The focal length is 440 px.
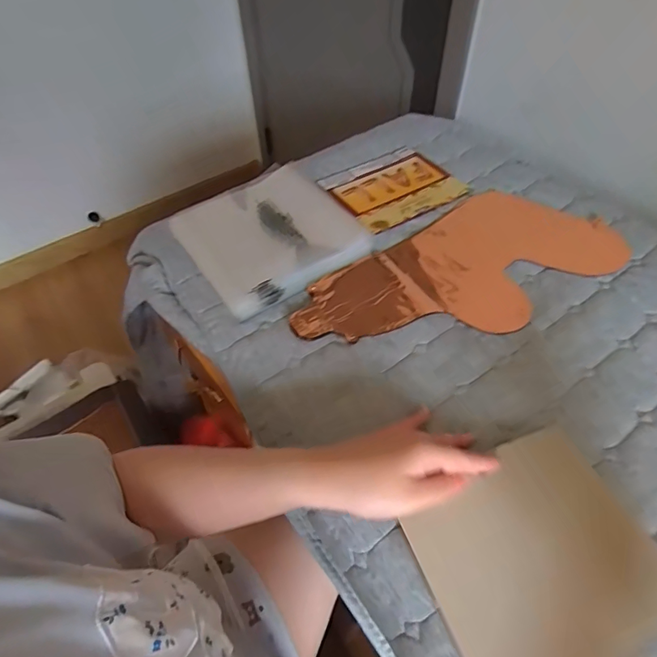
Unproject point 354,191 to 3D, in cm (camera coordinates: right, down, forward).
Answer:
(4.2, -21.6, 69.0)

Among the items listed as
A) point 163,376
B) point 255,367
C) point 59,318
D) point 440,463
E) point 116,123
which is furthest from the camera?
point 59,318

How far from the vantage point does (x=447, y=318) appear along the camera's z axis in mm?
522

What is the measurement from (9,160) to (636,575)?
4.815 feet

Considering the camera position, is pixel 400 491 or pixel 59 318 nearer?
pixel 400 491

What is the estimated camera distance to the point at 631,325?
512 millimetres

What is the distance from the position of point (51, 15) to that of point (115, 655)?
0.793 metres

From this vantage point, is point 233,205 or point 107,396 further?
point 107,396

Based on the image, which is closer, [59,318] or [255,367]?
[255,367]

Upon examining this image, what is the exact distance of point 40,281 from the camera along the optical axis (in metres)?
1.463

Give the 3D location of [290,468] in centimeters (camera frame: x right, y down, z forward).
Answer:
(-3.2, 11.9, 37.0)

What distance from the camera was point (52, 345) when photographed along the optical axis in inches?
54.91

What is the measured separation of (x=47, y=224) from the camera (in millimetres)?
1404

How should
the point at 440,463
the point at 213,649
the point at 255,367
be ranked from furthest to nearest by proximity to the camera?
the point at 255,367 → the point at 440,463 → the point at 213,649

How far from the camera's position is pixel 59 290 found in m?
1.459

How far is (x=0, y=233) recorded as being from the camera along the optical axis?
1344 mm

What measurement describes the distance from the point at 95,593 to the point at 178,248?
17.60 inches

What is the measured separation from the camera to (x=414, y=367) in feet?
1.577

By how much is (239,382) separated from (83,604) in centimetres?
25.6

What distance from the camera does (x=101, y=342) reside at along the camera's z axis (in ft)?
4.659

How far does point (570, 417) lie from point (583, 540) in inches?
4.51

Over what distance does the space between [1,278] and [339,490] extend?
1503 millimetres

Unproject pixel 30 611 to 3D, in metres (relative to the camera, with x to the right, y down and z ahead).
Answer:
(-0.149, 0.142, 0.219)
